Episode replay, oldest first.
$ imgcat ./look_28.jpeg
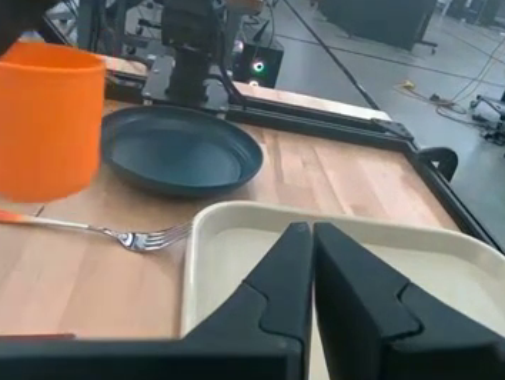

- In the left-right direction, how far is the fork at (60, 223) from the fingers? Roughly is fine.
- 8 in to the left
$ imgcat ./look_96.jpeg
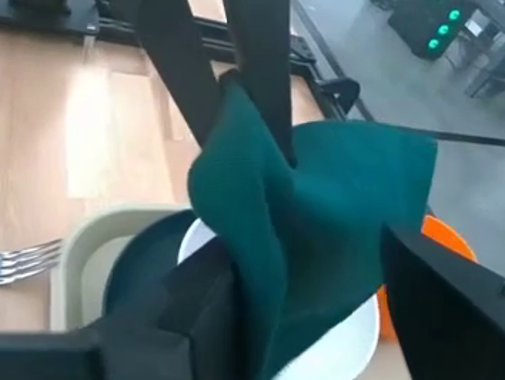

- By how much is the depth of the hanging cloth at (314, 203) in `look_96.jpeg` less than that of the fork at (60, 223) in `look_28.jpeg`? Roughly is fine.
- 12 in
